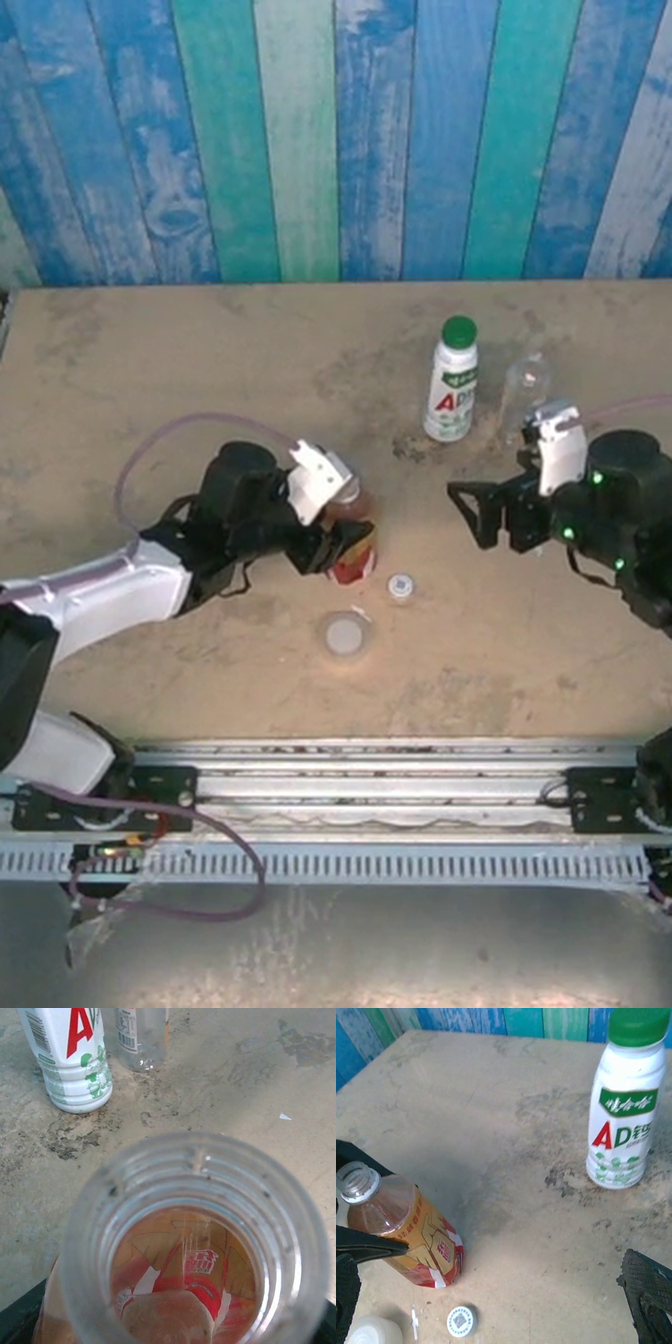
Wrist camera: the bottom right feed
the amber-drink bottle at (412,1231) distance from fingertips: 152 millimeters
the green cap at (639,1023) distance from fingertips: 198 millimeters
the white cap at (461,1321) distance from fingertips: 226 millimeters
